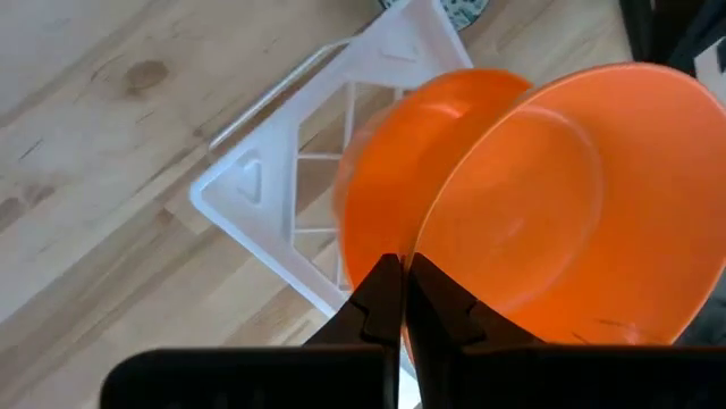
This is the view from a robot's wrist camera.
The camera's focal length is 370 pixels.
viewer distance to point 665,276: 14.1 cm
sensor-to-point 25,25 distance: 22.4 cm
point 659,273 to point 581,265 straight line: 2.7 cm
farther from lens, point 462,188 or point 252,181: point 252,181
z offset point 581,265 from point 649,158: 2.2 cm
